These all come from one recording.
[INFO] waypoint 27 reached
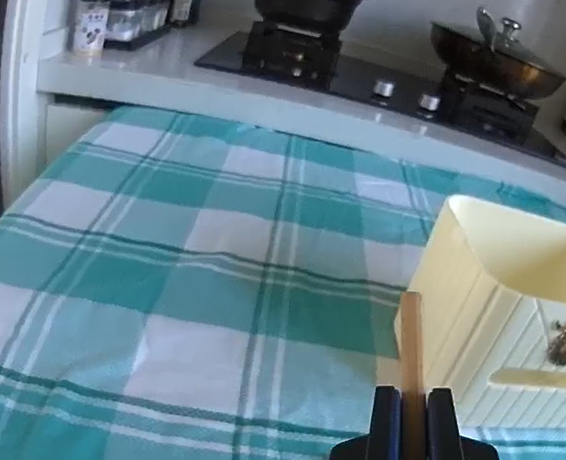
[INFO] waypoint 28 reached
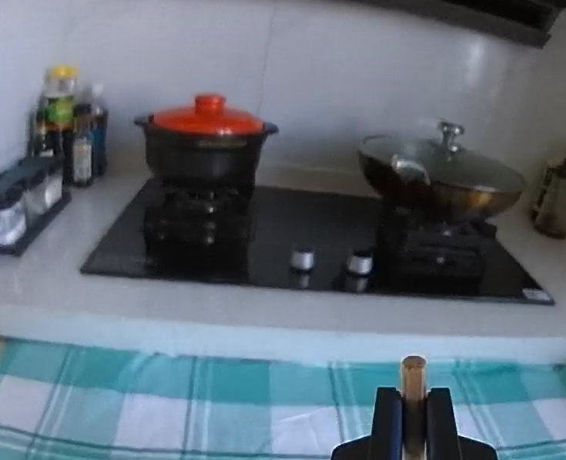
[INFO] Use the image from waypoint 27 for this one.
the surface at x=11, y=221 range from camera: 41.1 cm
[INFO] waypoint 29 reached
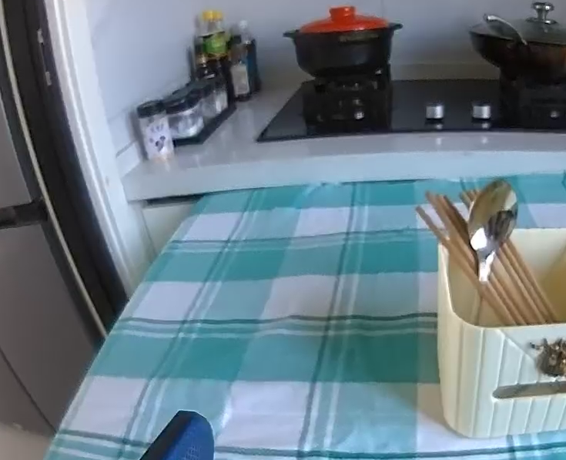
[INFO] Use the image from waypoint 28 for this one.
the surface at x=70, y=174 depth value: 94.4 cm
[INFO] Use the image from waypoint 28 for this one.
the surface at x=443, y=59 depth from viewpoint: 99.6 cm
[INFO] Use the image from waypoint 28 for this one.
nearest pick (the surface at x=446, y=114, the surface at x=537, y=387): the surface at x=537, y=387
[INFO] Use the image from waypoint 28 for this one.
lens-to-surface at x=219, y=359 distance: 58.4 cm
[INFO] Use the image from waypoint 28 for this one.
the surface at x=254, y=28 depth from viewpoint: 97.6 cm
